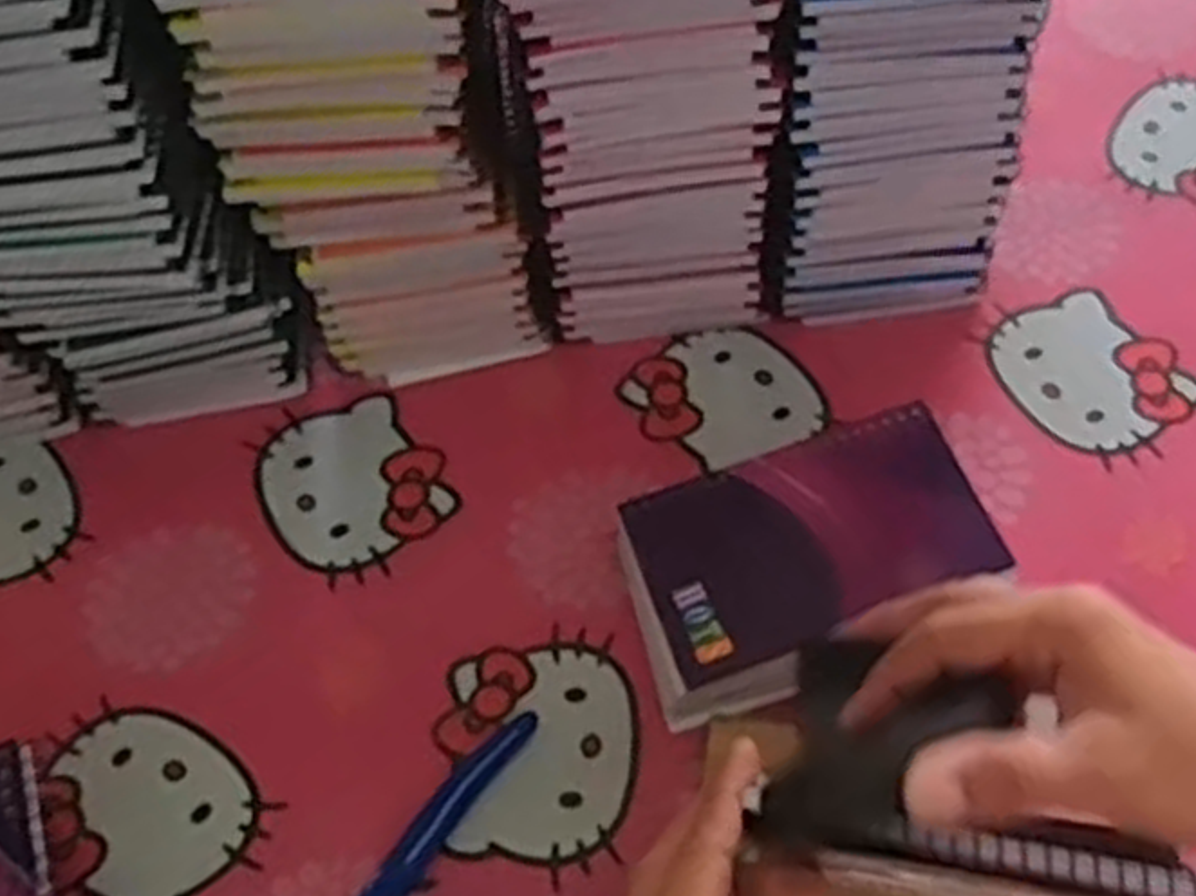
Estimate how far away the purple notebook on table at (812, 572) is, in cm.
49.8
